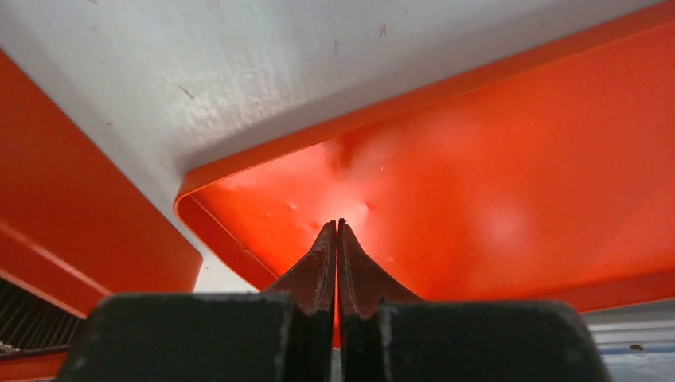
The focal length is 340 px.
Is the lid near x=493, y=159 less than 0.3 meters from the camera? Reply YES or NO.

YES

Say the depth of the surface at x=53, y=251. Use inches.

Roughly 5 inches from the viewpoint.

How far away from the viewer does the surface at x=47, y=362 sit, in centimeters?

It's roughly 19 centimeters from the lens.

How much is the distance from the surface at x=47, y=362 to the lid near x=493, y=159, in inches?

Estimated: 10 inches.

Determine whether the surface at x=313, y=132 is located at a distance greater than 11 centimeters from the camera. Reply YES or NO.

YES

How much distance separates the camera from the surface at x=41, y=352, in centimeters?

Around 20 centimeters.

